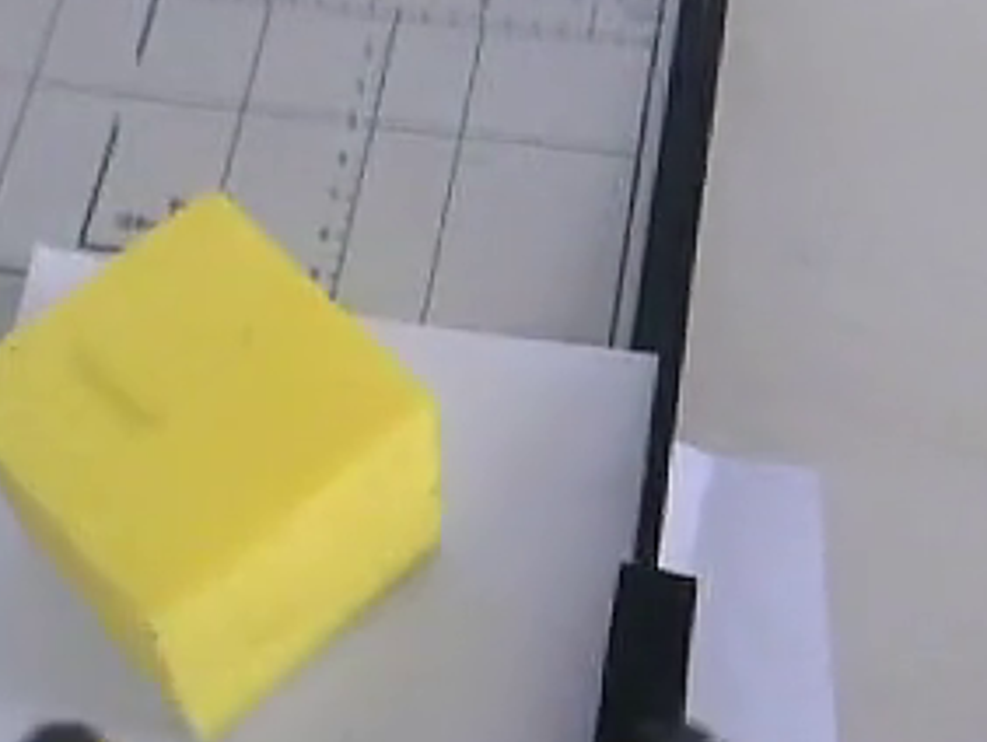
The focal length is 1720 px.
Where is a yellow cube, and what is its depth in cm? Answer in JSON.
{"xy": [194, 432], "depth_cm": 28.7}
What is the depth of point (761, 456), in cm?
38.6
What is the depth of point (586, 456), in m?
0.344
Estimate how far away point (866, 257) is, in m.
0.407
